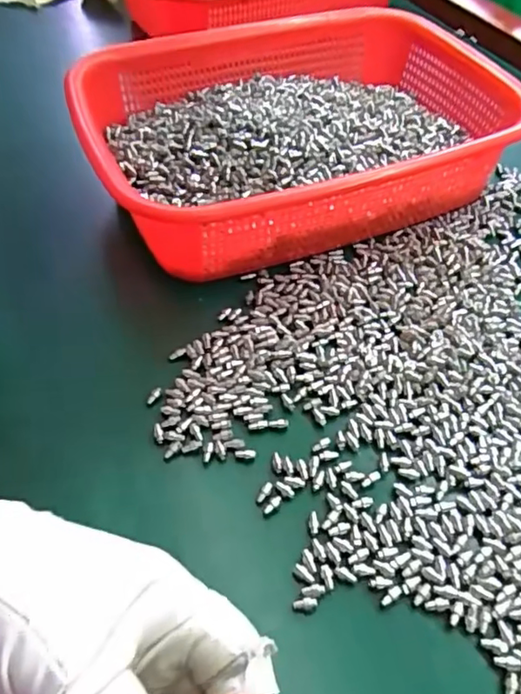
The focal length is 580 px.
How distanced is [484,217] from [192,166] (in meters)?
0.205

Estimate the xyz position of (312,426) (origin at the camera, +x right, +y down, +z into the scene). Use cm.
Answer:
(2.7, 4.0, 29.9)

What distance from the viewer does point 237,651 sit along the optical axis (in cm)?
18.9

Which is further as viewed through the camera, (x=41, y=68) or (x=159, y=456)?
(x=41, y=68)

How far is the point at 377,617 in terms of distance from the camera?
0.245 meters

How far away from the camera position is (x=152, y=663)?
7.45 inches

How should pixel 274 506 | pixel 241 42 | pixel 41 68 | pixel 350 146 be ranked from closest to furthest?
pixel 274 506, pixel 350 146, pixel 241 42, pixel 41 68

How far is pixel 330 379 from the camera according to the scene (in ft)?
1.021

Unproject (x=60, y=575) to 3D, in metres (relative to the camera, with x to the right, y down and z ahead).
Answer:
(-0.063, 0.072, 0.193)

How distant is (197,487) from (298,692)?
0.306ft

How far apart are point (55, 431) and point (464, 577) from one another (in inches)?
7.95

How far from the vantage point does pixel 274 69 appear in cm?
45.8

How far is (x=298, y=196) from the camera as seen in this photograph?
299 mm

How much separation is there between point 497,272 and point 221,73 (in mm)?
261

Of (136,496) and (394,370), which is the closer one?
(136,496)

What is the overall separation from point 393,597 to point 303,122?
0.297m

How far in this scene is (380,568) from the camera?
0.830 ft

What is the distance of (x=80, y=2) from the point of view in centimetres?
63.2

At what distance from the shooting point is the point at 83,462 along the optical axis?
0.287 meters

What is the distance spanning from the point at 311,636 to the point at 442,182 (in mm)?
266

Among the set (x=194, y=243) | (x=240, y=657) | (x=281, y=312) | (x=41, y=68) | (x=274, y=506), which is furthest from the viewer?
(x=41, y=68)

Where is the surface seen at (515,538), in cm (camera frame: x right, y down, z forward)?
(11.3, 8.5, 26.0)

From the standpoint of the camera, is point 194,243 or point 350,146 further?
point 350,146
